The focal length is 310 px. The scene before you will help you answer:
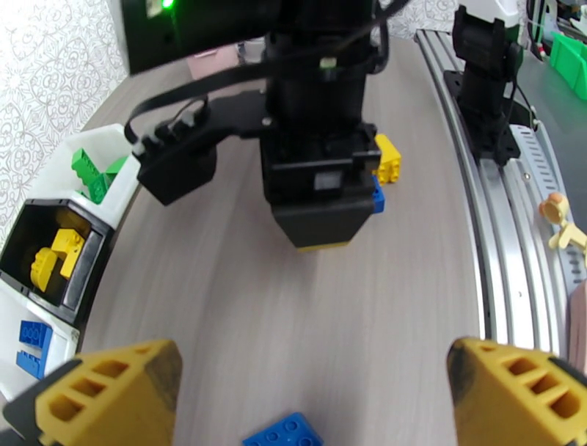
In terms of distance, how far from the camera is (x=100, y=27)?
513mm

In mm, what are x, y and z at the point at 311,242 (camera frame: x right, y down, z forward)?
(3, 18, 193)

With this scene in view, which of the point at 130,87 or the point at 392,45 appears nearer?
the point at 392,45

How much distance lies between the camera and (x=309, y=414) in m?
0.189

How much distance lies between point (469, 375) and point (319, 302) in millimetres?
173

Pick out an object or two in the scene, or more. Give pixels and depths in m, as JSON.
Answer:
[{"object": "blue brick", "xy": [282, 432], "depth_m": 0.167}]

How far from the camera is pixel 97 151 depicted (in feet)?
1.157

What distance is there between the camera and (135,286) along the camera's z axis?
0.270 meters

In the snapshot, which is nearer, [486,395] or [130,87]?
[486,395]

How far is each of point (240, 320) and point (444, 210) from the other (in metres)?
0.212

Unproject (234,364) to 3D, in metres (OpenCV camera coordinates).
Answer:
(-0.058, 0.120, 0.218)

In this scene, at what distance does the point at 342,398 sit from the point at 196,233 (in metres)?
0.210

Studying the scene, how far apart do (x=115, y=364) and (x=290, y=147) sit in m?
0.124

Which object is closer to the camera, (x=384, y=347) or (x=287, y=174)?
(x=287, y=174)

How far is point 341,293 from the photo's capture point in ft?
0.800

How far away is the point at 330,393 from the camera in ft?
0.646

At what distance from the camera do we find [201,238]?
0.965 feet

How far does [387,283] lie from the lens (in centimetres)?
24.3
